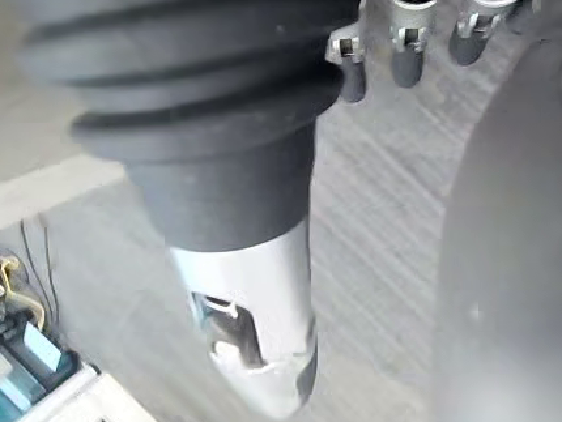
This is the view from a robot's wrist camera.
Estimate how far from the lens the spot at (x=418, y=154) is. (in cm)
59.9
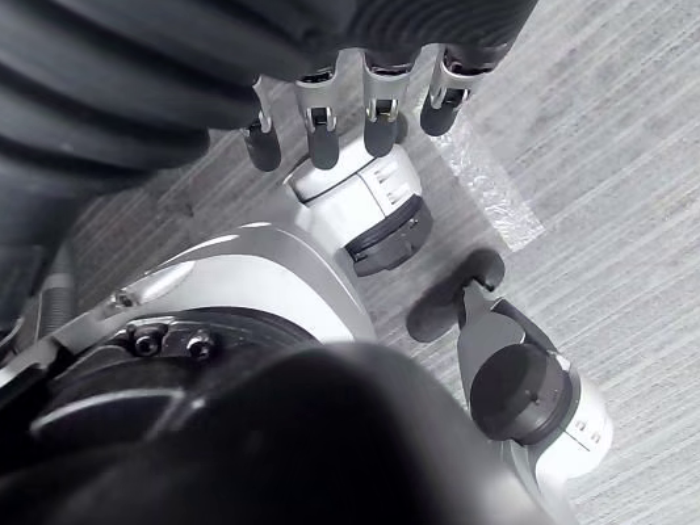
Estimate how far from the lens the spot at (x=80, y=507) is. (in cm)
5.8
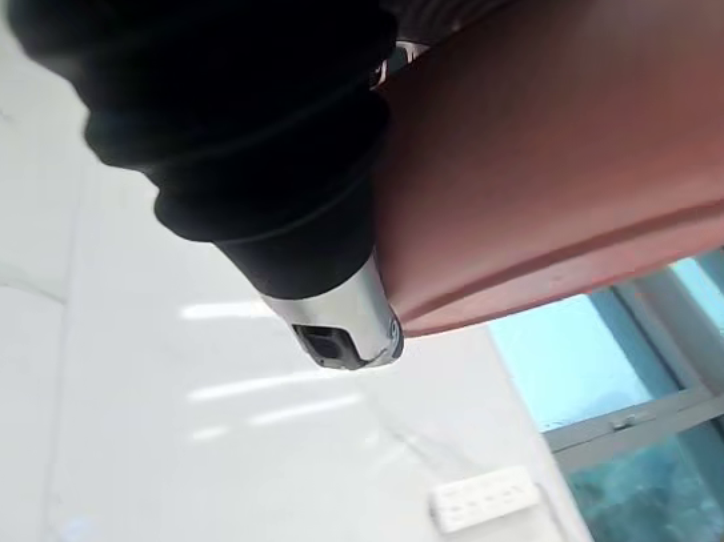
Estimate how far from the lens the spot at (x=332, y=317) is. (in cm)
7.8
